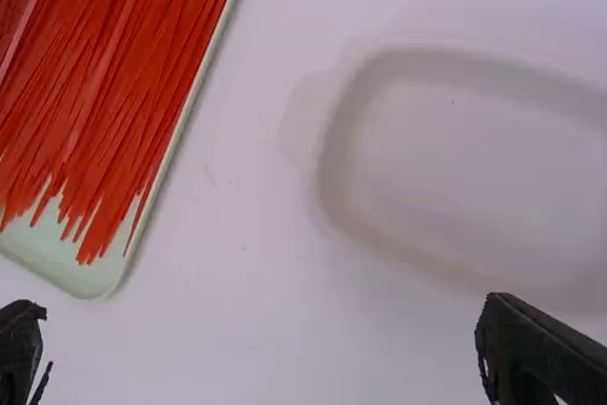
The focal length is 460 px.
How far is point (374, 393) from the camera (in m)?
0.292
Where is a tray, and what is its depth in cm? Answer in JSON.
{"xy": [59, 261], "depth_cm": 37.1}
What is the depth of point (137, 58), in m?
0.370
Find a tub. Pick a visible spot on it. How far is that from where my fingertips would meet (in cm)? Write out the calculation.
Where the fingertips would meet: at (262, 323), depth ~ 9.5 cm
Tub: at (353, 79), depth ~ 28.9 cm
Ahead = object depth - fingertip depth = 28.9 - 9.5 = 19.4 cm
Right of the fingertips ~ 5.8 cm
Down from the fingertips ~ -8.1 cm
Distance = sqrt(ahead**2 + right**2 + down**2) = sqrt(19.4**2 + 5.8**2 + (-8.1)**2) = 21.8 cm
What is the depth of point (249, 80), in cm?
34.8
